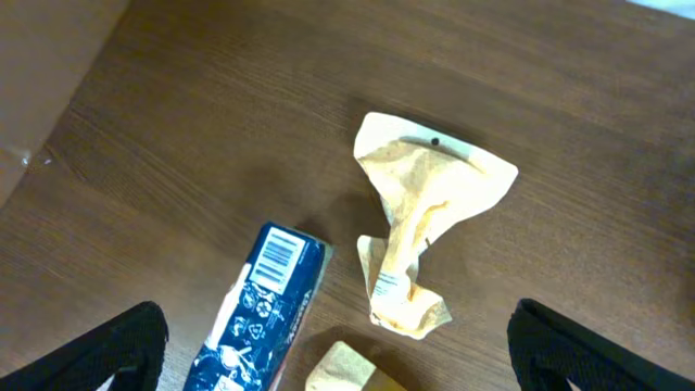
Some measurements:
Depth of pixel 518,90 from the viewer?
37.0 centimetres.
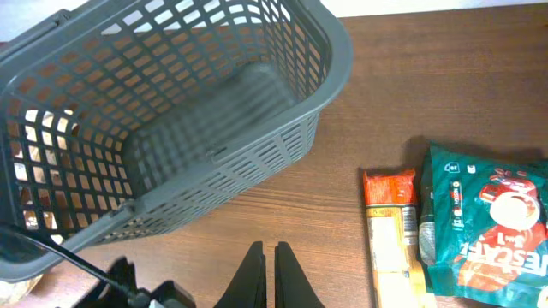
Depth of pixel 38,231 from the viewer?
33.0 centimetres.
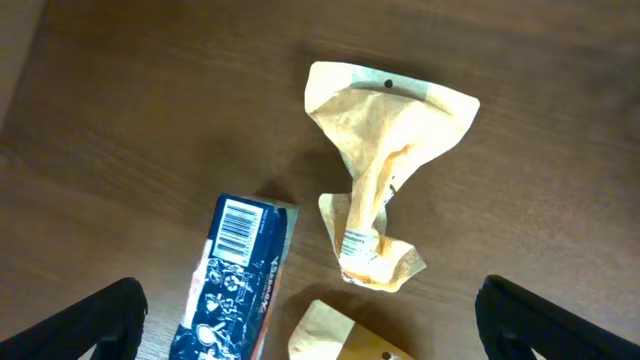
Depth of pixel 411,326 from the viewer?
29.5 centimetres.
